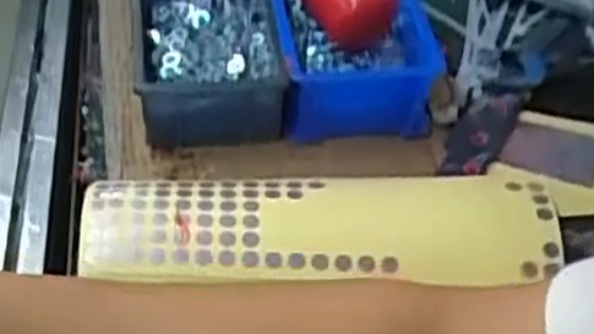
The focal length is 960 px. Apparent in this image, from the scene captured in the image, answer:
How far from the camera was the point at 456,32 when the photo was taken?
2.635 ft

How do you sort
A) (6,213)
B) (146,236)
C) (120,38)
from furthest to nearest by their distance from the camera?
(120,38)
(6,213)
(146,236)

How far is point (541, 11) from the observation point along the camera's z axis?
782 mm

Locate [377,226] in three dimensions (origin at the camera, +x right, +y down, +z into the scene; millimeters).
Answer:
(46, 34, 556)

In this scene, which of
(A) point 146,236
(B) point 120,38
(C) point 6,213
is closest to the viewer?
(A) point 146,236

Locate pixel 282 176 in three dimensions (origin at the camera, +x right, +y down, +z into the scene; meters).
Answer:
(-0.009, 0.006, 0.591)

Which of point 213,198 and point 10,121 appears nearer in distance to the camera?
point 213,198

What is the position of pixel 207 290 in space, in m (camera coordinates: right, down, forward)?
(-0.033, 0.046, 0.356)

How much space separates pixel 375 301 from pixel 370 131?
0.279 m

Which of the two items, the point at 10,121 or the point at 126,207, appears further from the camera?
the point at 10,121

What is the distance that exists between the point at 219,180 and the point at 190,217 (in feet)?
0.148

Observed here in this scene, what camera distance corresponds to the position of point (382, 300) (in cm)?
36.5

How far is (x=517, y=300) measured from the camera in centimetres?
37.1

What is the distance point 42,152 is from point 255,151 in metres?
0.144

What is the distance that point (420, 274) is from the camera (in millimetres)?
541

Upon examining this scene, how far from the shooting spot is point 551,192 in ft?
1.960

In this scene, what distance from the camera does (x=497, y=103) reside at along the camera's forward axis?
68.0 cm

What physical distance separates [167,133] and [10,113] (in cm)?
12.8

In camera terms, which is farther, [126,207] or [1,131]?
[1,131]

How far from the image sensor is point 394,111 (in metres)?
0.619

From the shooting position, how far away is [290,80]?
0.580m

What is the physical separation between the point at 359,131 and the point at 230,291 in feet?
0.959

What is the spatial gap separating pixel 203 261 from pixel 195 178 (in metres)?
0.075
